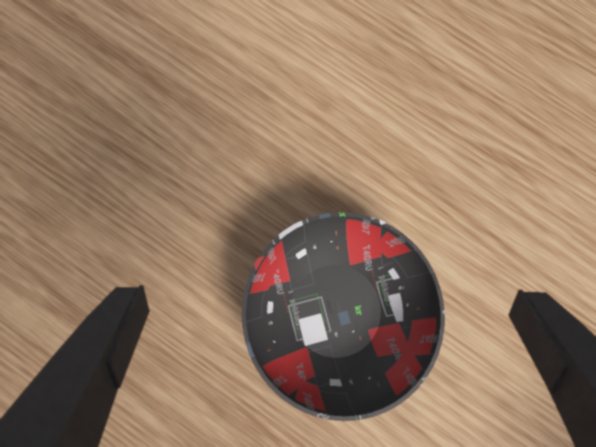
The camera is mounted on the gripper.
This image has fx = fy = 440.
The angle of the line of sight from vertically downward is 10 deg.
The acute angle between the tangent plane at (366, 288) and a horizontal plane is 0 deg.
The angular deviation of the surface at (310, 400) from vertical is 24 deg.
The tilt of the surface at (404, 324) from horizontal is 47 deg.
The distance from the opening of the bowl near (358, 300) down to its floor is 31 mm.
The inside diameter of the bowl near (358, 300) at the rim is 96 mm.
